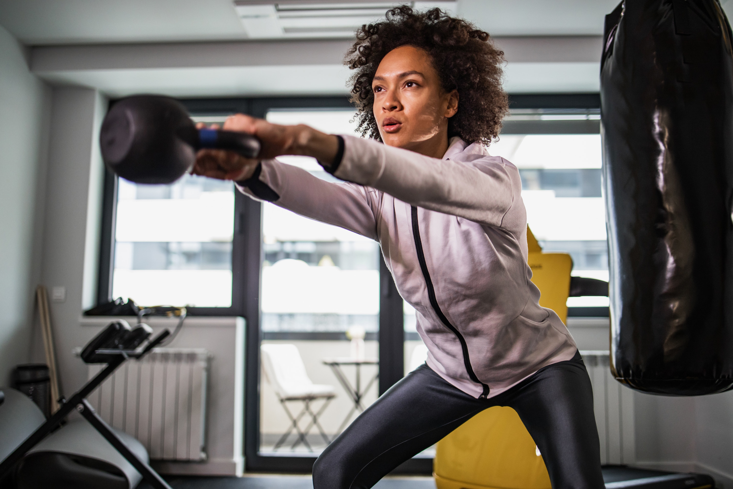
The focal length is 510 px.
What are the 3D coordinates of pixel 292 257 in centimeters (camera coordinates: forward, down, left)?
(466, 12, 68)

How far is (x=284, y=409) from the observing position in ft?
14.0

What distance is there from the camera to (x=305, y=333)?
4.53 metres

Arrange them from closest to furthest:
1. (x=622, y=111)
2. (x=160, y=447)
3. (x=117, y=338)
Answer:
(x=622, y=111), (x=117, y=338), (x=160, y=447)

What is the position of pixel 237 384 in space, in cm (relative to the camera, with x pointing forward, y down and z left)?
(311, 86, 79)

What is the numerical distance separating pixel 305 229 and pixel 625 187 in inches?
151

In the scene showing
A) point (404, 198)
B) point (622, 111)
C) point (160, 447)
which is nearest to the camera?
point (404, 198)

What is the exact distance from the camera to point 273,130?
2.05 feet

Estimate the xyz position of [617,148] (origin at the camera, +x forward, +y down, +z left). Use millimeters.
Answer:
(1005, -190, -497)

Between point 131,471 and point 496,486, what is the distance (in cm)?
175

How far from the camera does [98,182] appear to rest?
3408mm

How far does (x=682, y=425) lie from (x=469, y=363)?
8.77 ft

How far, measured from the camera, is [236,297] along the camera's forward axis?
3332 millimetres

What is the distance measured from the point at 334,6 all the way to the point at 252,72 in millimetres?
706

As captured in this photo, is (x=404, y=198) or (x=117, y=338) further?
(x=117, y=338)

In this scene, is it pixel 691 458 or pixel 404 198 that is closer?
pixel 404 198

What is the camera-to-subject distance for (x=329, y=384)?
14.9 feet

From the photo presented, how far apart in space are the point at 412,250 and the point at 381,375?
2.21m

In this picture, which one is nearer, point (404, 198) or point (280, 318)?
point (404, 198)

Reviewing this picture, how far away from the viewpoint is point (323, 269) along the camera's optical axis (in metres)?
4.62

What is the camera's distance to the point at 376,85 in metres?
1.20

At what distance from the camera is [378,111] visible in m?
1.17

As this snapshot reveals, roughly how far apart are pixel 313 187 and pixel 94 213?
2.92 m
